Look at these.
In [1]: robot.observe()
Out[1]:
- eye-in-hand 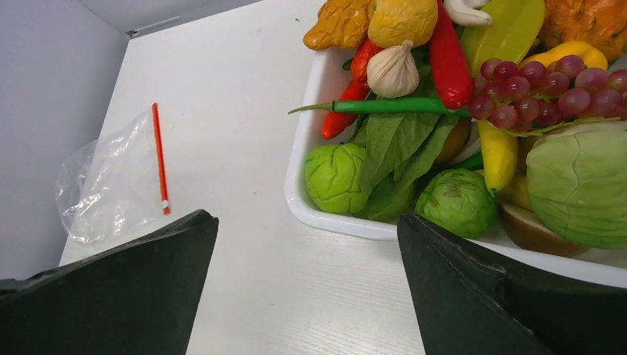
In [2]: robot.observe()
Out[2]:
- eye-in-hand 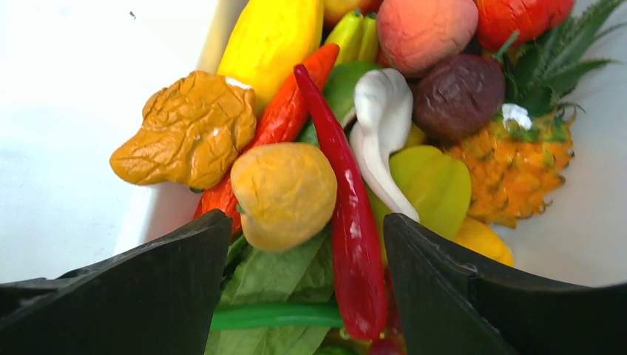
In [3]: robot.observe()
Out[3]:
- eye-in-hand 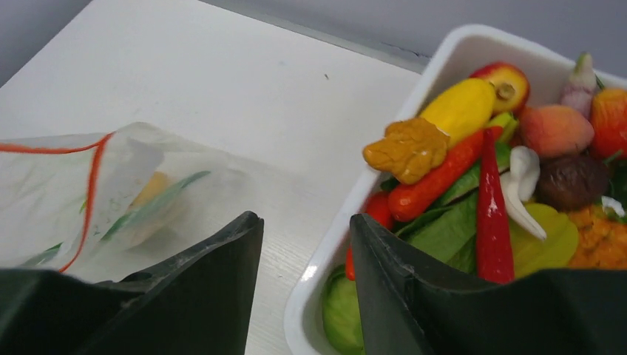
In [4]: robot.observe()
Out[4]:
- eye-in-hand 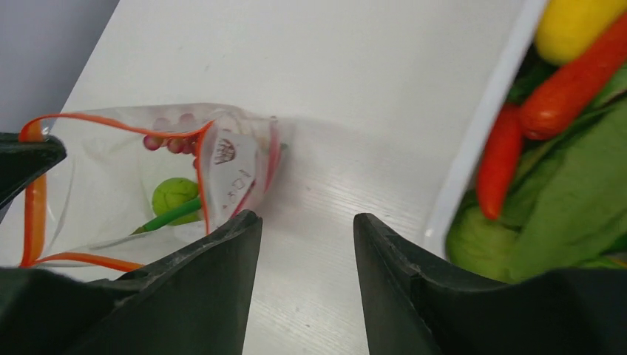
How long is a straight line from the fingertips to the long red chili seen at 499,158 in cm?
20.7
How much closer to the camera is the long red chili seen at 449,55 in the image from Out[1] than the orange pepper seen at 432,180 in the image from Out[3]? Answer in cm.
4.2
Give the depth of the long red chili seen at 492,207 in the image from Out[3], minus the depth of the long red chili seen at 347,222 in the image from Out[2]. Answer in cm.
10.8
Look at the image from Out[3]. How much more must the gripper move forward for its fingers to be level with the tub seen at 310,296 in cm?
1.5
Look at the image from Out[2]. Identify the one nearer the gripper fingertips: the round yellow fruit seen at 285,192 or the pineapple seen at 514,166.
round yellow fruit
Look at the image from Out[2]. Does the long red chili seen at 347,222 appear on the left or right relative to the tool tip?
right
